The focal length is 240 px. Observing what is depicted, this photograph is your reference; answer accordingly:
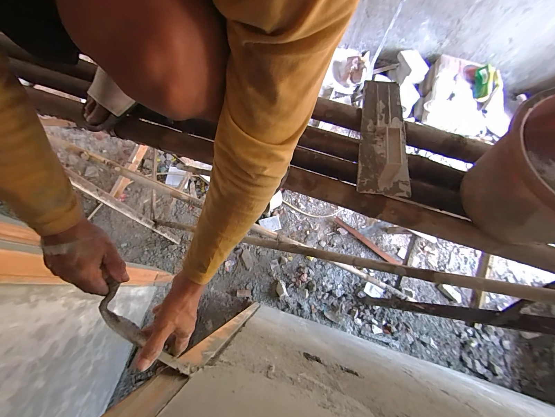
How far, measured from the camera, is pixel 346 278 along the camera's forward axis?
6.895 ft

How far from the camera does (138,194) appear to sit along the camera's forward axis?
7.745ft

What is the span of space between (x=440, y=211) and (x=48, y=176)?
674 mm

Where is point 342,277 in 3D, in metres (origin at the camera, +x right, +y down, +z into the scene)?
(0.574, 0.607, 2.104)

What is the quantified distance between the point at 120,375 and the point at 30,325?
3.468 feet

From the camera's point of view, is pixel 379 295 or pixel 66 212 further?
pixel 379 295

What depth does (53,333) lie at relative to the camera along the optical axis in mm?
1131

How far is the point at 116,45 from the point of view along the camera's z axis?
0.573 ft

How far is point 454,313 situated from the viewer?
1.209 meters

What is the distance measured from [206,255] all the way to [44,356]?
1411mm

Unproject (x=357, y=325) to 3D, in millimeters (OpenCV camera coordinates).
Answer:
(656, 958, 1968)

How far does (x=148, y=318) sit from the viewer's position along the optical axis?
1958 millimetres

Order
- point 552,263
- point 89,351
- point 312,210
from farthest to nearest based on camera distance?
point 312,210 → point 89,351 → point 552,263

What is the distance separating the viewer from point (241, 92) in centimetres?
21.8

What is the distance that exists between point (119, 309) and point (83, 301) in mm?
388

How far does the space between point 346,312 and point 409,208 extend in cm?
178.0

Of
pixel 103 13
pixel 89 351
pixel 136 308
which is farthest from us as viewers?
pixel 136 308

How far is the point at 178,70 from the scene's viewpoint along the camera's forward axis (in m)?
0.190

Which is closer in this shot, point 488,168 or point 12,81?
point 12,81

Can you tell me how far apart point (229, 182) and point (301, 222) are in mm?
2023

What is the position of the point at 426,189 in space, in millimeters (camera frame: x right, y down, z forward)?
(332, -43, 532)

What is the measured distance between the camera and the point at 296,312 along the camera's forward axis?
2009mm

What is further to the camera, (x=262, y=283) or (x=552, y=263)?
(x=262, y=283)
